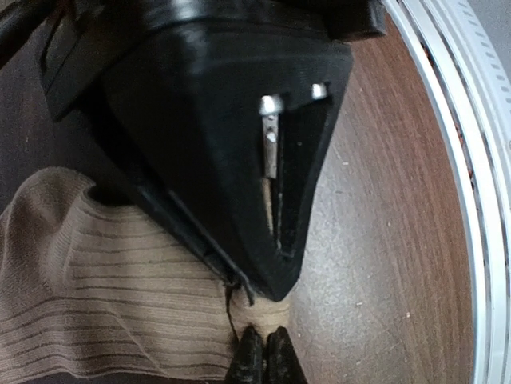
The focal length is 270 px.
**Question:** Side offset from my fingertips to the tan-brown ribbed sock at (104, 295)?
**Answer:** Left by 2.5 inches

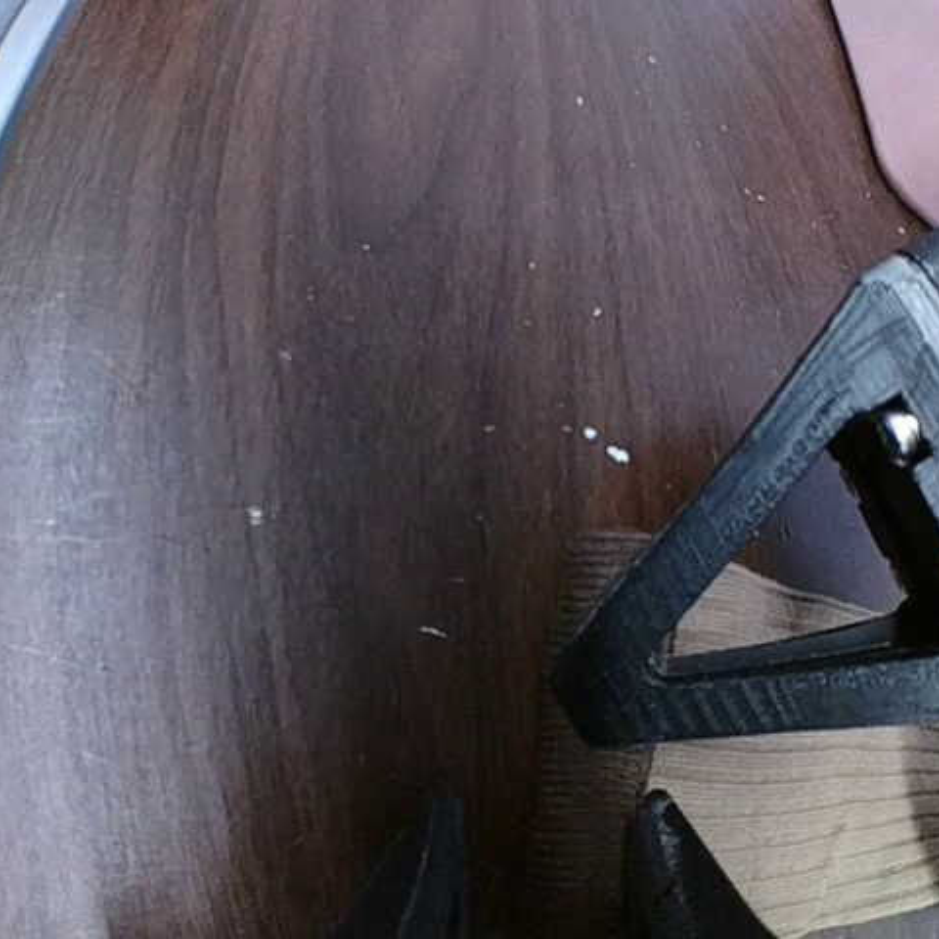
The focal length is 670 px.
**Question:** Side offset from my fingertips to the tan-brown ribbed sock?
**Answer:** Right by 2.5 inches

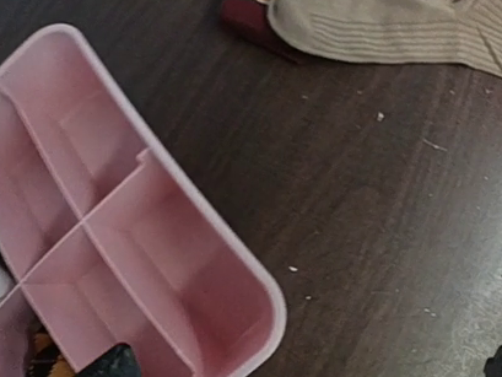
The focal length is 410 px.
**Question:** Side offset from my fingertips to the tan sock at (381, 19)?
**Answer:** Right by 2.1 inches

